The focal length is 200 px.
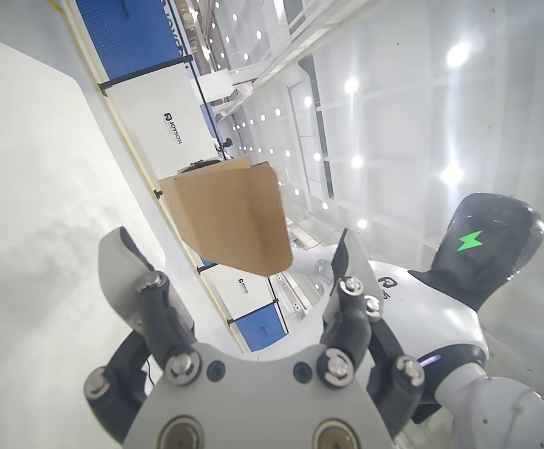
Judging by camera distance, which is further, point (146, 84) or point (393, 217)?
point (393, 217)

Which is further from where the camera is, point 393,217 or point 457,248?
point 393,217

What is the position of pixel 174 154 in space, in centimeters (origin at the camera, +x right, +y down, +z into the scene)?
(-115.2, -98.7, 269.4)

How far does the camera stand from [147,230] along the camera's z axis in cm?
66.2

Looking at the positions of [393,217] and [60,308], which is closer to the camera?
[60,308]

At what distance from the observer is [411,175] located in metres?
3.61

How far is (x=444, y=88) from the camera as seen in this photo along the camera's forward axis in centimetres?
263.8

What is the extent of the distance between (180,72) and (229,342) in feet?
13.74

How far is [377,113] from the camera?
364.8cm

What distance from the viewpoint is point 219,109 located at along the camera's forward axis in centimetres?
599.0

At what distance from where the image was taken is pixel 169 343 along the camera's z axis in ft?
0.20

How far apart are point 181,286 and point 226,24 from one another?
679.4 centimetres

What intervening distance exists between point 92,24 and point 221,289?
154.40 inches

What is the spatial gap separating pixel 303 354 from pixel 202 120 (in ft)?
9.83

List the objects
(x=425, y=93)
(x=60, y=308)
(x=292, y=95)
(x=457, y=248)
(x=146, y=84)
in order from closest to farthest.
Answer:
(x=60, y=308)
(x=457, y=248)
(x=146, y=84)
(x=425, y=93)
(x=292, y=95)

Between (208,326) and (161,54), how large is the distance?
11.476ft

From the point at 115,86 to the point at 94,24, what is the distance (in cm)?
65.2

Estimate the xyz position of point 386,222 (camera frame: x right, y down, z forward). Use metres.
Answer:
(2.792, -0.126, 4.431)

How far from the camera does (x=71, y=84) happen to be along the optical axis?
0.47m

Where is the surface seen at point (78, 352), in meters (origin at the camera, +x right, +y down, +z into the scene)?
(-0.242, 0.166, 0.251)

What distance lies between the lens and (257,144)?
6956 millimetres

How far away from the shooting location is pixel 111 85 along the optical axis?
7.304 feet

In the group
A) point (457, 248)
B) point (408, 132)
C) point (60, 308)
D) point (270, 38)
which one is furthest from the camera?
point (270, 38)
